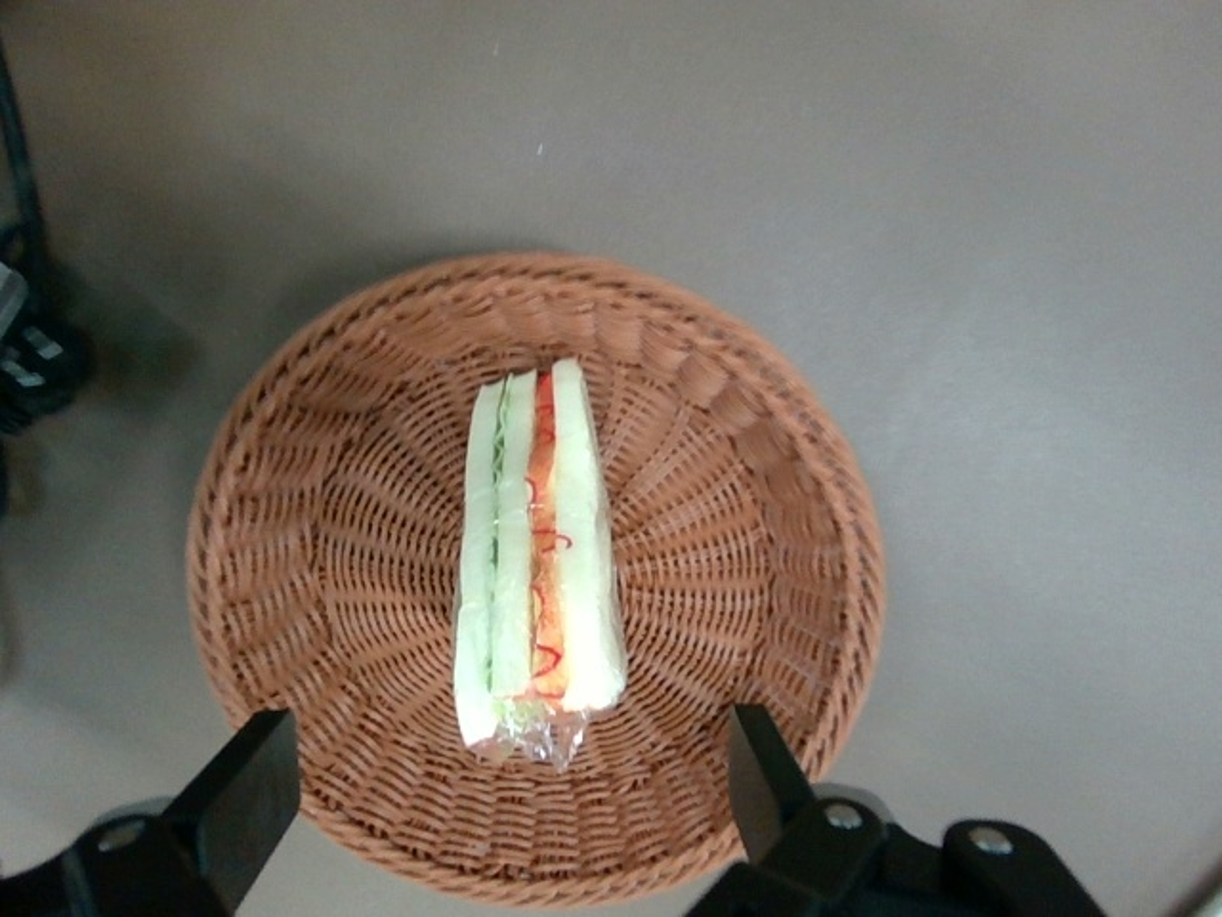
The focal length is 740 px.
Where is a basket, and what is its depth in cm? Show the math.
Location: (344, 574)
Edges: (328, 311), (730, 823)
Size in pixels = sqrt((730 - 328)^2 + (823 - 311)^2) = 651 px
Actual size: about 28.1 cm
Distance from the camera = focal length * actual size / size in pixels = 740 * 28.1 / 651 = 31.9 cm
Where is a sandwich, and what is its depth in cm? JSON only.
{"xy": [543, 554], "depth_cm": 26.1}
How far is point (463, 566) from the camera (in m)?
0.268
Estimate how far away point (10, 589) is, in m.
0.372
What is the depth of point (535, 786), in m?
0.371
